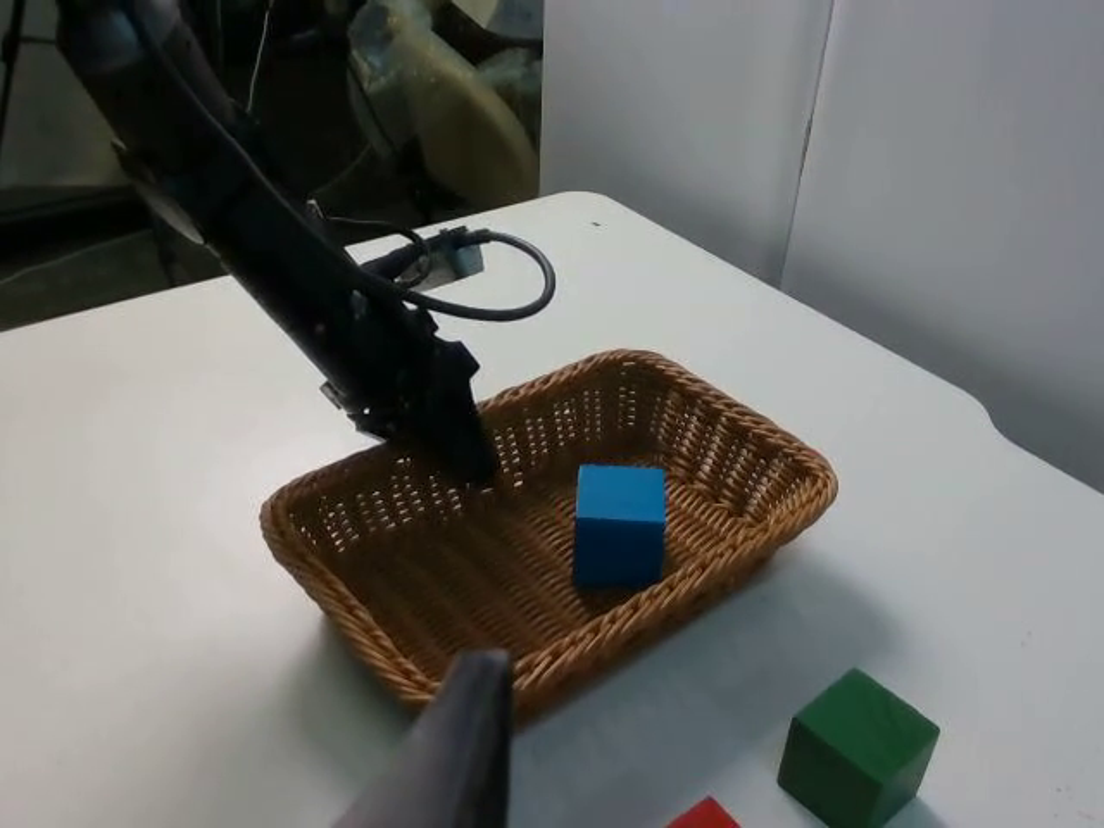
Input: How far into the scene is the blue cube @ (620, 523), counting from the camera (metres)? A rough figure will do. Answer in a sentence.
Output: Relative to the camera, the blue cube @ (620, 523) sits at a depth of 0.58 m.
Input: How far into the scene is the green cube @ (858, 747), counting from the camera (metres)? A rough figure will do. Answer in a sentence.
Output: Relative to the camera, the green cube @ (858, 747) sits at a depth of 0.48 m.
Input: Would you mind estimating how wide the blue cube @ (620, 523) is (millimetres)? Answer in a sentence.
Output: Width-wise, the blue cube @ (620, 523) comes in at 50 mm.
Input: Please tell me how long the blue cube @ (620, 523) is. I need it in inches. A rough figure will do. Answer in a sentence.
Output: At its longest, the blue cube @ (620, 523) measures roughly 3 in.
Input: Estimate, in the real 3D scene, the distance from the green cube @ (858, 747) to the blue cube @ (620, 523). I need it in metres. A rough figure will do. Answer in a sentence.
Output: The green cube @ (858, 747) and the blue cube @ (620, 523) sit about 0.17 m from each other.
